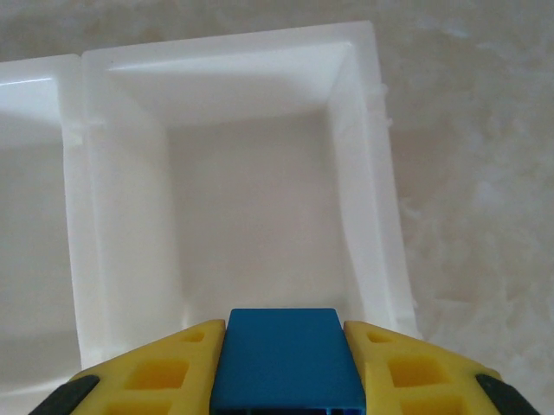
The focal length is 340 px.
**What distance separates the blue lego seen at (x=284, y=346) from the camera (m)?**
~0.074 m

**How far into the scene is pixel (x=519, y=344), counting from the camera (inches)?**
~8.2 in

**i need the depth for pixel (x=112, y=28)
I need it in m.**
~0.221 m

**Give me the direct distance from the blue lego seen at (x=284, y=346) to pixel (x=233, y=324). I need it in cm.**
~1.6 cm

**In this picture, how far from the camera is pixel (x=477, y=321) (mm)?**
~210 mm

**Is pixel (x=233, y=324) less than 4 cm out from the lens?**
no

